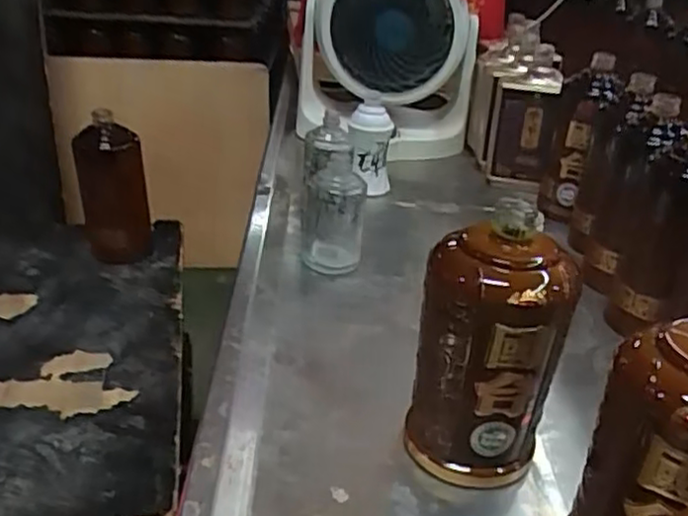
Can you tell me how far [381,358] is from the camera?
55.7 centimetres

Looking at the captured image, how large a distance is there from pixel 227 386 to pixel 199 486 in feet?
0.321

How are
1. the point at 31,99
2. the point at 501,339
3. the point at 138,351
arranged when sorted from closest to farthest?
1. the point at 501,339
2. the point at 138,351
3. the point at 31,99

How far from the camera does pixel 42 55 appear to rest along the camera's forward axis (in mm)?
1542

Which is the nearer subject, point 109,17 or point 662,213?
point 662,213

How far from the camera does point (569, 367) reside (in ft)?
1.813

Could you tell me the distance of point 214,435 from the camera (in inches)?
18.08

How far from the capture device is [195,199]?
1.770 metres

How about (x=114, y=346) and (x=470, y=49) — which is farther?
(x=470, y=49)

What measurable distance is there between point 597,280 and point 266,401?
0.366 m

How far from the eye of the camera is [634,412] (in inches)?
12.74

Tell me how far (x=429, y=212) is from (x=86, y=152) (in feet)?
1.404

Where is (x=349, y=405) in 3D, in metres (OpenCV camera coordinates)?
(0.004, 0.109, 0.504)

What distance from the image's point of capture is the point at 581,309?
619mm

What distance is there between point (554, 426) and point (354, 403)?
5.88 inches

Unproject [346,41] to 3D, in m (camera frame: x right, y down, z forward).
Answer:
(0.006, -0.311, 1.015)

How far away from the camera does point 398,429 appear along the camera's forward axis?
477 mm

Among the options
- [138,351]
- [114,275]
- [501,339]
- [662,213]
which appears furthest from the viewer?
[114,275]

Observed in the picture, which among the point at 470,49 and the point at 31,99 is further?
the point at 31,99

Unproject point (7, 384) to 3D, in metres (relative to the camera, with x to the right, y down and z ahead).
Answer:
(-0.331, 0.126, 0.705)

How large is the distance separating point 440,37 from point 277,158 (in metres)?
0.282

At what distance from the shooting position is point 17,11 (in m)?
1.474

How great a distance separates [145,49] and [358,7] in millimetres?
902
